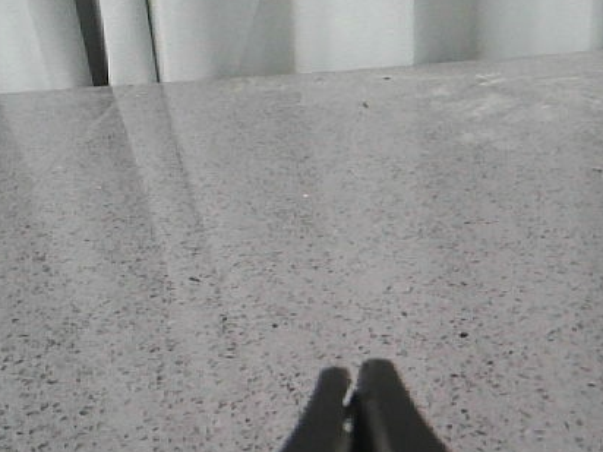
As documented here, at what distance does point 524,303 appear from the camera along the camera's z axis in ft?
0.93

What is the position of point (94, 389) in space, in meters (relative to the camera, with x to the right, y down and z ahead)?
(-0.074, 0.059, 0.265)

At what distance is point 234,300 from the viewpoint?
12.21 inches

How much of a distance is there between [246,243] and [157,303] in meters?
0.06

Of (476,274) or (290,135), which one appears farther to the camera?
(290,135)

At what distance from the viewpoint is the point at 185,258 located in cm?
35.1

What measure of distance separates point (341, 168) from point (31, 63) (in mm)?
362

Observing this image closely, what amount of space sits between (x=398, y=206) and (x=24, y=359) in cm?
19.1

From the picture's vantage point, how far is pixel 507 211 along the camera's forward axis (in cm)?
36.1

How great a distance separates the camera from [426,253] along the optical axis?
12.97 inches

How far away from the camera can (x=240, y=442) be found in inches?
9.17

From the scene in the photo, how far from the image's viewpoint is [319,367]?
262mm

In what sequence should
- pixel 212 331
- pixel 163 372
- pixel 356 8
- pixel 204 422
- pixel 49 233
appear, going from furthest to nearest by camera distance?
pixel 356 8
pixel 49 233
pixel 212 331
pixel 163 372
pixel 204 422

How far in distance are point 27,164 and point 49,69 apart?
19.6 cm

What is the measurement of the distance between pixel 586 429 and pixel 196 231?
21.9cm

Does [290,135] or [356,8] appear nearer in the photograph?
[290,135]

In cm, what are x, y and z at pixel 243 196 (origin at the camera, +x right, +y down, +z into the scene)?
(-3.2, -1.7, 41.0)

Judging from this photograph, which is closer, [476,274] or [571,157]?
[476,274]

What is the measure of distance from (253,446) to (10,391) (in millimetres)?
99

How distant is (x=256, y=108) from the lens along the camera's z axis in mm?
563

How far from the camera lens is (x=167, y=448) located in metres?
0.23

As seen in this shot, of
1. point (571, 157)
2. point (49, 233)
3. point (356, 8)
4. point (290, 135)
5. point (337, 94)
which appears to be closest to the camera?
point (49, 233)

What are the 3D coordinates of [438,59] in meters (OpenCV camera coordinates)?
(0.126, -0.153, 0.655)
